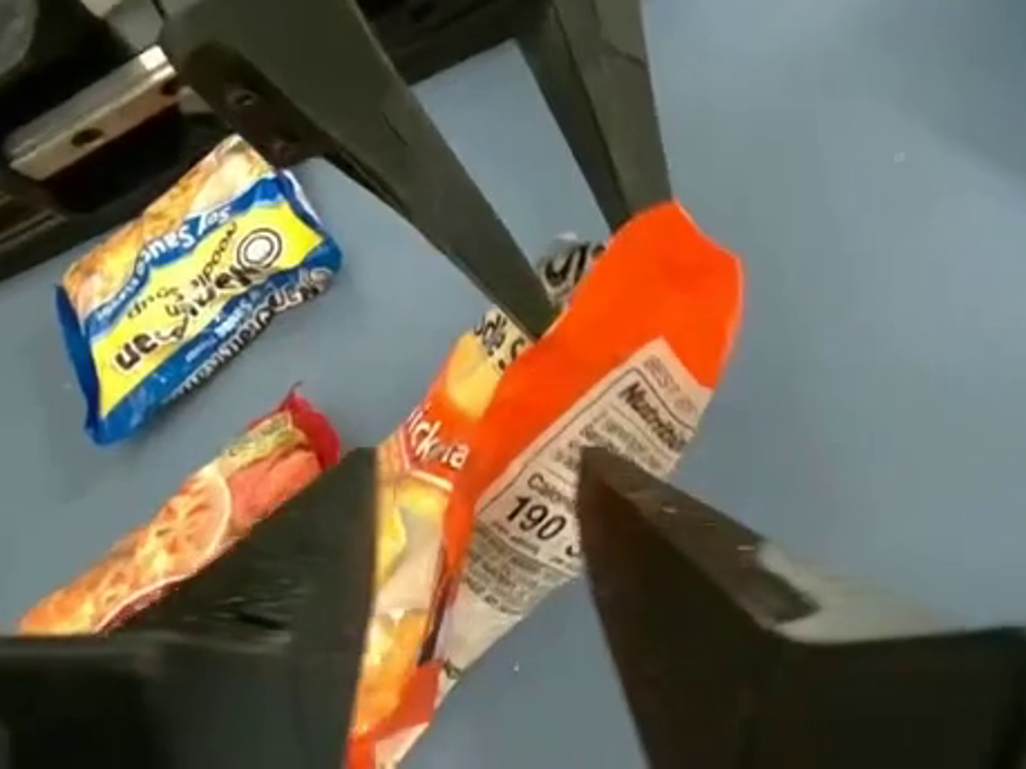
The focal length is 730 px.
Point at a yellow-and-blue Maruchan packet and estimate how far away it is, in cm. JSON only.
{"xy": [177, 289], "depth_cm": 31.9}
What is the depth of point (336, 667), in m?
0.08
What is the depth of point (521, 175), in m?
0.31
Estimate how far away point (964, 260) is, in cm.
20.9
